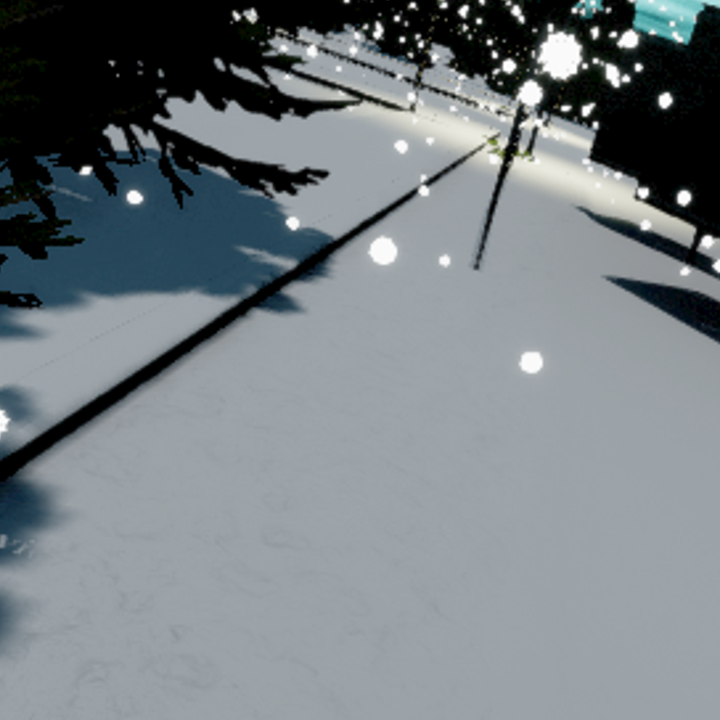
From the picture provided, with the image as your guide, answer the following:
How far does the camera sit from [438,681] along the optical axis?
3.64 m

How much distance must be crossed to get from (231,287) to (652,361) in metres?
5.22

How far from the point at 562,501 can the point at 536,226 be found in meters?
11.3

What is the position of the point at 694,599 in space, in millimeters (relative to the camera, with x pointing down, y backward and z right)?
(1494, -4900, 2098)

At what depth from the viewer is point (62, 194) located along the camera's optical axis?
350 inches

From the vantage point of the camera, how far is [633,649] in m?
4.26

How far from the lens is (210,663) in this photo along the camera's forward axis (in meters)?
3.44

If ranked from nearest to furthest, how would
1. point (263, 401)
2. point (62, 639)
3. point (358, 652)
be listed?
point (62, 639) < point (358, 652) < point (263, 401)

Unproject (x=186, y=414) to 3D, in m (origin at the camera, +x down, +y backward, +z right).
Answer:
(0.37, -5.52, -1.01)

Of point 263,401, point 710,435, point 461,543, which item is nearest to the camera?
point 461,543

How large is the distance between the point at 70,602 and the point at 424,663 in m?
1.49

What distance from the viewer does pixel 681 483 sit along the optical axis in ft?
21.8

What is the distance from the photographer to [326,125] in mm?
19694

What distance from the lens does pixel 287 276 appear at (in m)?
8.54

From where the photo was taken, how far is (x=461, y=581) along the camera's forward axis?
4450mm

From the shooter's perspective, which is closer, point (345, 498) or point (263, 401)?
point (345, 498)

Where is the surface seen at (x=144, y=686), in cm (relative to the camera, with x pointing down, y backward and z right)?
(124, -325, -80)

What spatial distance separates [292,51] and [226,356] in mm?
39989

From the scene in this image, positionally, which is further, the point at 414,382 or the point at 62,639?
the point at 414,382

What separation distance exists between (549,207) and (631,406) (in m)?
12.0

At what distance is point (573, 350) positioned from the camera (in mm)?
9521

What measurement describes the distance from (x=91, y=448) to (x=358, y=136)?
51.6ft

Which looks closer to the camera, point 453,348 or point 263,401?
point 263,401
